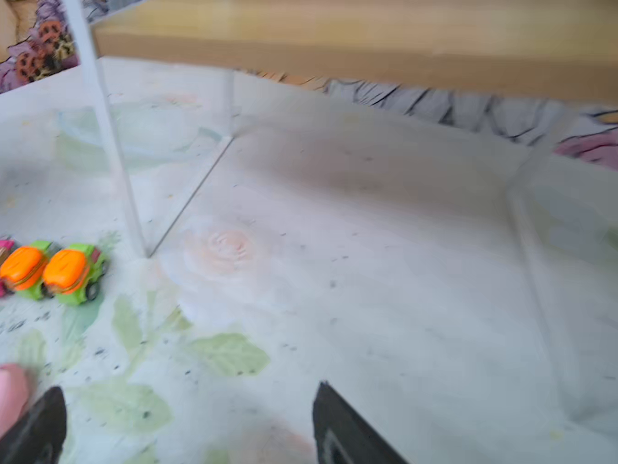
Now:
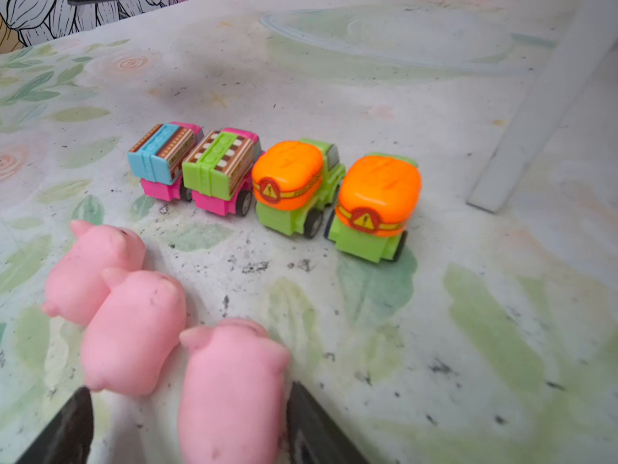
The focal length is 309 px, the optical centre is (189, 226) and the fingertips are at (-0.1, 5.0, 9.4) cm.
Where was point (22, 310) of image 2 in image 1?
out of view
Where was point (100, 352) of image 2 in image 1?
out of view
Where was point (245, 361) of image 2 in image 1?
out of view
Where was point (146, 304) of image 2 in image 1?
out of view
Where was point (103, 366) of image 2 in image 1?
out of view
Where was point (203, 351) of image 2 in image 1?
out of view
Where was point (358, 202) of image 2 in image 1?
[50, 279]
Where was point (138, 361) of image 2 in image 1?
out of view
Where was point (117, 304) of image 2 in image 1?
out of view
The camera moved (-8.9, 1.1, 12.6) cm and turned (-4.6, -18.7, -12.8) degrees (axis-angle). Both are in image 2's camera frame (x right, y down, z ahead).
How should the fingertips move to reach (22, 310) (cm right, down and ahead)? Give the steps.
Same point in image 1: out of view, so can't triangulate
Estimated depth ≈ 14.3 cm
Right of the camera ≈ -7.7 cm
Down from the camera ≈ 3.6 cm
Offset = (right, down, depth) - fingertips = (-7.7, 3.6, 14.3) - (-0.1, 5.0, 9.4) = (-7.6, -1.4, 4.9) cm
Is that point where the fingertips would close? no
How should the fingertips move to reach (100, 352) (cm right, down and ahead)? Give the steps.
Same point in image 1: out of view, so can't triangulate
Estimated depth ≈ 9.9 cm
Right of the camera ≈ -2.9 cm
Down from the camera ≈ 3.8 cm
Offset = (right, down, depth) - fingertips = (-2.9, 3.8, 9.9) - (-0.1, 5.0, 9.4) = (-2.8, -1.2, 0.5) cm
Is that point where the fingertips would close? maybe
